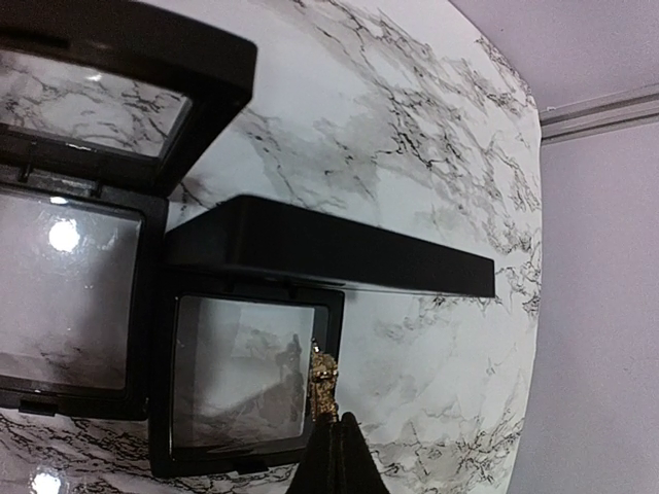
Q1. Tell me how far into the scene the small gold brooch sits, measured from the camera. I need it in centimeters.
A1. ~10.1 cm

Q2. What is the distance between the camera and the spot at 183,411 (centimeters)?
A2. ~10.2 cm

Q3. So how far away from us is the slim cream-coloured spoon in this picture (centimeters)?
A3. I can't spot any slim cream-coloured spoon.

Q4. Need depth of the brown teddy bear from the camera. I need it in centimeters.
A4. There isn't a brown teddy bear in this view.

